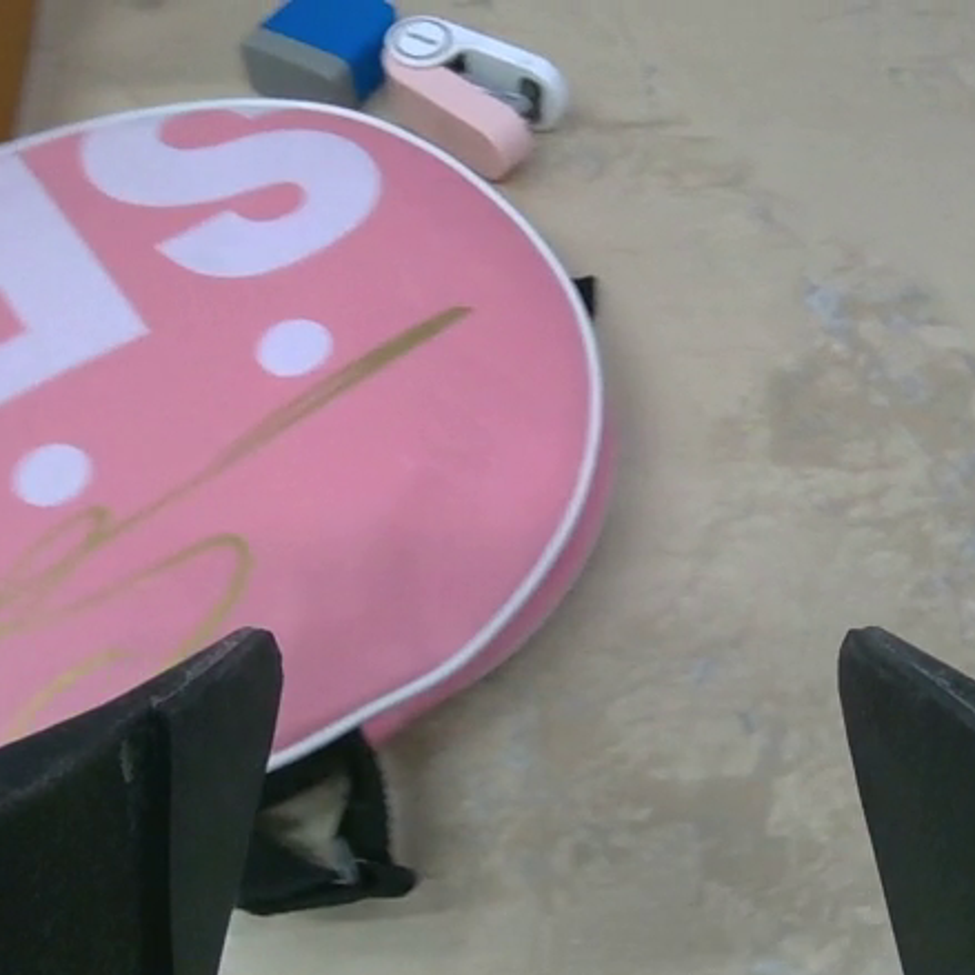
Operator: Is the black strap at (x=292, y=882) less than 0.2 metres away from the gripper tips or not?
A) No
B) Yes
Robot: B) Yes
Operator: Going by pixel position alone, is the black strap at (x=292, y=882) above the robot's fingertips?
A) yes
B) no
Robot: B) no
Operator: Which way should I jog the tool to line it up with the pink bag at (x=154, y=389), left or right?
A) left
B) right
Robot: A) left
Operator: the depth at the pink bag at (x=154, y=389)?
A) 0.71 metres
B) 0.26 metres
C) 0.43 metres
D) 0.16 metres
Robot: B) 0.26 metres
